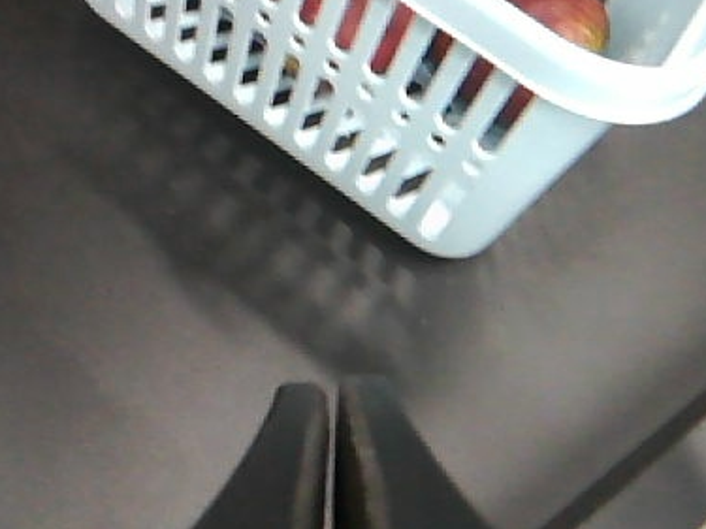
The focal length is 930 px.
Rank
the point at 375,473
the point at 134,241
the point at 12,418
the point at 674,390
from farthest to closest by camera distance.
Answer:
the point at 674,390
the point at 134,241
the point at 12,418
the point at 375,473

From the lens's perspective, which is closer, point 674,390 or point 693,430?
point 693,430

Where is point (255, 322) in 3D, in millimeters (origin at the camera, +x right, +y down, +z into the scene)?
(-38, 23, 368)

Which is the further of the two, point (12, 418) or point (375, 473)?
point (12, 418)

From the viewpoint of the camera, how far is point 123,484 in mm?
321

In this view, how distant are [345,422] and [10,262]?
0.911 feet

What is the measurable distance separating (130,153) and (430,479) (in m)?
0.322

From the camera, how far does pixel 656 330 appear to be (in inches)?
16.77

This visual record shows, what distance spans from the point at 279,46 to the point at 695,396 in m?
0.234

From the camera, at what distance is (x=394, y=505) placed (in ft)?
0.288

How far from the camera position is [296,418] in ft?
0.342

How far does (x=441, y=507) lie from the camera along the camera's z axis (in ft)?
0.289

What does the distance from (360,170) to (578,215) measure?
0.416 ft

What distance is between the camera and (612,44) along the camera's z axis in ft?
1.463

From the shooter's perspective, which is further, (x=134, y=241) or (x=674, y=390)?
(x=674, y=390)

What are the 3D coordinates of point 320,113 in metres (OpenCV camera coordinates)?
(-0.014, -0.067, 0.409)

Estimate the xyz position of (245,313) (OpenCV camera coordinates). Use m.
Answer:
(-0.042, 0.019, 0.369)

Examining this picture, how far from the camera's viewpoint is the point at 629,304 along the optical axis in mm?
430

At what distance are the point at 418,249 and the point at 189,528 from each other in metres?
0.156

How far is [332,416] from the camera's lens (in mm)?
286

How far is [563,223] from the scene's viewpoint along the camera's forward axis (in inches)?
17.46

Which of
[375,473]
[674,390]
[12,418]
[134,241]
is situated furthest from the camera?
[674,390]

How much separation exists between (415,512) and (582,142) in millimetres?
255
